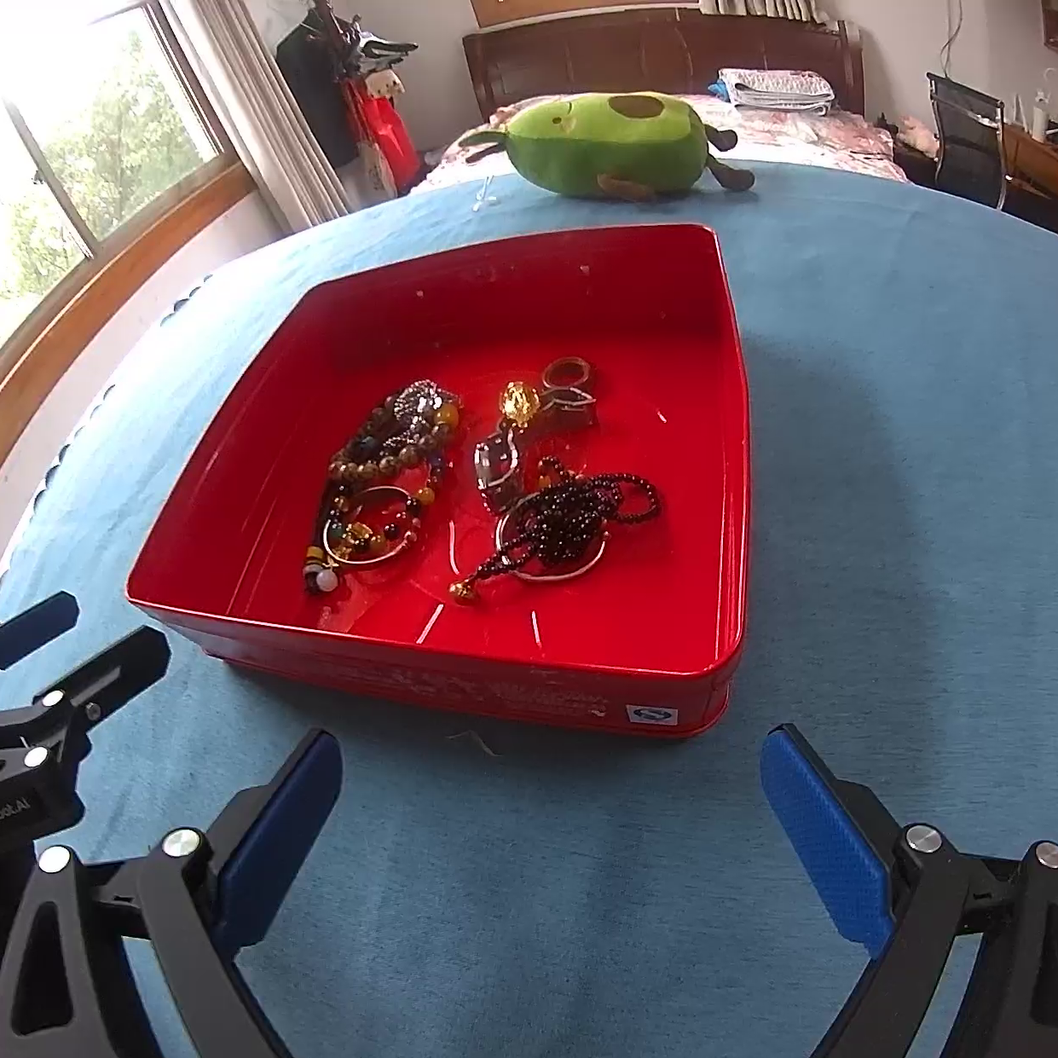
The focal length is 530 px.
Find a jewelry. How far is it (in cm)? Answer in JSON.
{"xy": [552, 525], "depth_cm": 20.6}
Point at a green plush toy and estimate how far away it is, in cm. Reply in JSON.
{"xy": [595, 144], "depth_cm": 32.5}
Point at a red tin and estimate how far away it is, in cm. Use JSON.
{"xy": [633, 644], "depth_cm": 19.3}
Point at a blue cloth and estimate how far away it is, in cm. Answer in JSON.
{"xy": [993, 586], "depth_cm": 16.4}
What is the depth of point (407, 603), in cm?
22.3
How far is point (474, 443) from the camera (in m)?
0.261
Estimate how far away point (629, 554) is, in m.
0.211
